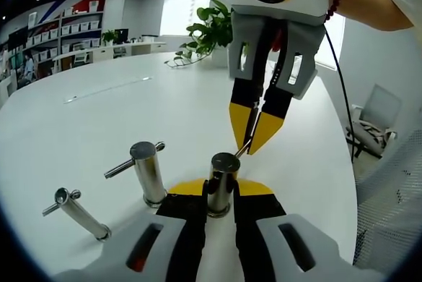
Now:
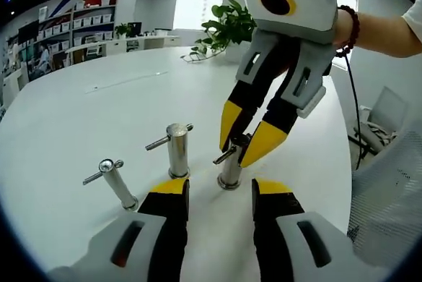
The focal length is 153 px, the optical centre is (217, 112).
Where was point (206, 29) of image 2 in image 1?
[191, 32]
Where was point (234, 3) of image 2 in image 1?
[220, 5]
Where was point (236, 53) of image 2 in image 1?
[222, 56]
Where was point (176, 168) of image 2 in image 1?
[151, 194]
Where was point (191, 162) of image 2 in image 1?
[168, 184]
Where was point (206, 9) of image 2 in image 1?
[193, 13]
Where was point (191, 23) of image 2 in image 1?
[177, 29]
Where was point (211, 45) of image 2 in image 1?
[195, 49]
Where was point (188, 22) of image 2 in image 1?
[175, 27]
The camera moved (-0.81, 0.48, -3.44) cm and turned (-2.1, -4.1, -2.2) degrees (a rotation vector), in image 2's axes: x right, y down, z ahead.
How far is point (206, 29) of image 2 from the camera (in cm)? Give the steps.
Match in image 1: (191, 32)
Lens distortion: too large to triangulate
Depth by eye ≈ 66.6 cm
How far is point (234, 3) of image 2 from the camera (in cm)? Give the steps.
Match in image 1: (220, 5)
Lens distortion: too large to triangulate
Depth by eye ≈ 63.6 cm
